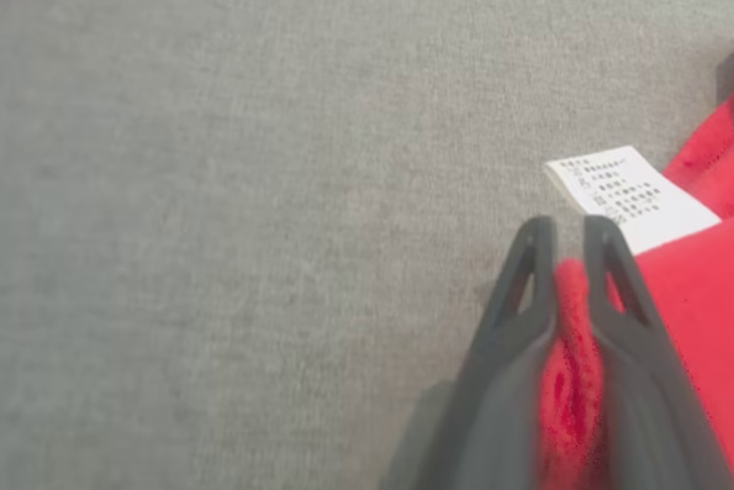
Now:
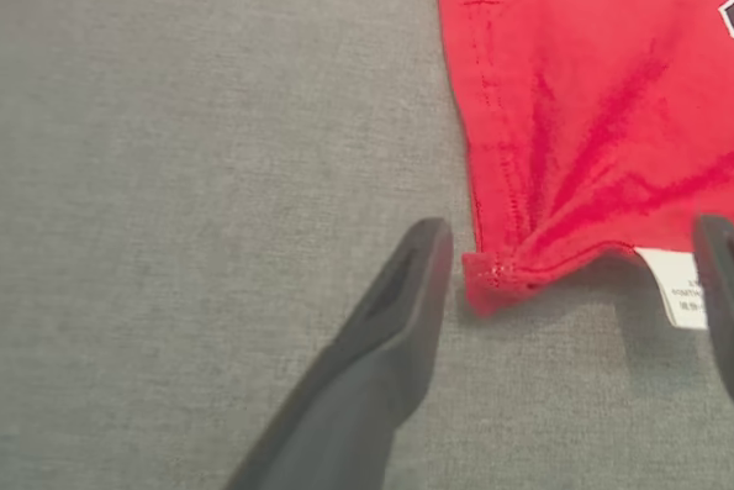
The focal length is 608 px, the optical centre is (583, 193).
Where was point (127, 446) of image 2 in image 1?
out of view
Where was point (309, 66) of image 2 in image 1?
[154, 201]
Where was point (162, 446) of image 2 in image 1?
out of view
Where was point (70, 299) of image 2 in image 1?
out of view
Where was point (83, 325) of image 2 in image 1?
out of view
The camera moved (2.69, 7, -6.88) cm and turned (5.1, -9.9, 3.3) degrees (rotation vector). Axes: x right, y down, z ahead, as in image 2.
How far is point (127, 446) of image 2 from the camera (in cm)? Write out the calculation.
In image 1: out of view, so can't triangulate
Depth by eye ≈ 15.4 cm
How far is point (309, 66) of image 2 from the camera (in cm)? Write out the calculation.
In image 1: (154, 201)
Lens distortion: too large to triangulate
Depth by eye ≈ 23.1 cm
